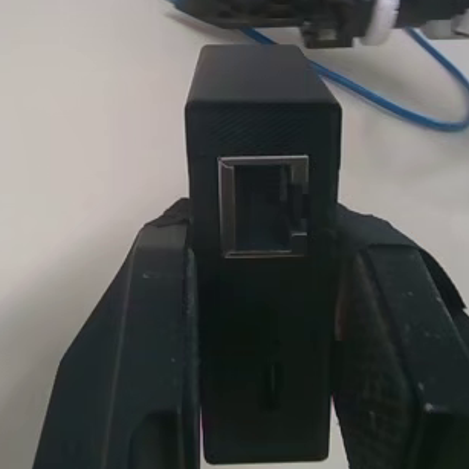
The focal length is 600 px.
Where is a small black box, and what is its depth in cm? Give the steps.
Location: (261, 116)
Edge pixels: (194, 253), (333, 253)
Apparent size = 333 - 194 = 139 px
Real size ~ 1.8 cm
Distance = focal length * real size / apparent size = 600 * 1.8 / 139 = 7.8 cm
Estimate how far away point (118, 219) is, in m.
0.198
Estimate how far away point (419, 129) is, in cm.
35.5
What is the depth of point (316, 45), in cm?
32.7
